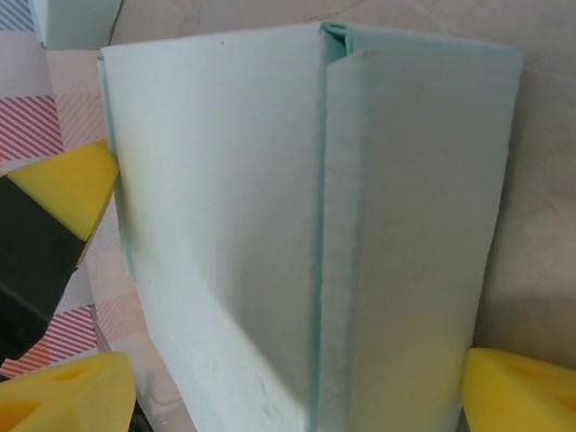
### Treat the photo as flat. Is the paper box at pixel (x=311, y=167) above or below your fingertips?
above

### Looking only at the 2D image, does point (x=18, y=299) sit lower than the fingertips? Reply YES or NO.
NO

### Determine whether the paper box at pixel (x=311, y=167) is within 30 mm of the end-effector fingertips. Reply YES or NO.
NO

